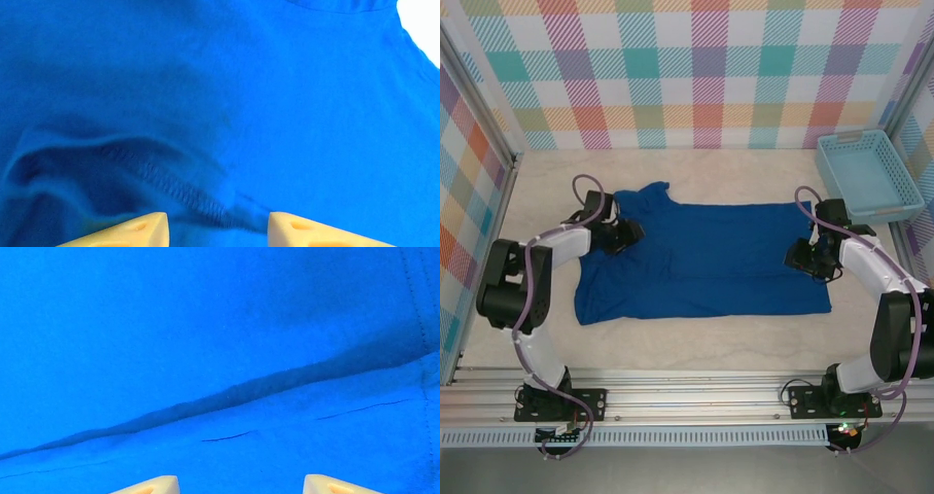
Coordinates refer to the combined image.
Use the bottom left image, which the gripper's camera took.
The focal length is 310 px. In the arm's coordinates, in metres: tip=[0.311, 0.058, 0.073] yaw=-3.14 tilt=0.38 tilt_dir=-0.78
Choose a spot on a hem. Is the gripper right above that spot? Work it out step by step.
Hem: at (427, 343)
Spot straight below the gripper: (273, 424)
Offset right in the image ~ 0.063 m
Offset up in the image ~ 0.040 m
Image right, in the arm's axes = (cos(yaw), sin(yaw)) = (cos(-3.14), sin(-3.14)) = (-1.000, -0.002)
Image up, in the arm's axes = (-sin(yaw), cos(yaw)) = (0.002, -1.000)
Move = offset right * image right + offset up * image up = 0.063 * (-1.000, -0.002) + 0.040 * (0.002, -1.000) = (-0.063, -0.040) m
Target = tip + move = (0.311, 0.058) + (-0.063, -0.040) = (0.248, 0.018) m
Distance to move = sqrt((-0.063)**2 + (-0.040)**2) = 0.075 m
Lined up (within 0.02 m)? 0.075 >= 0.02, so no
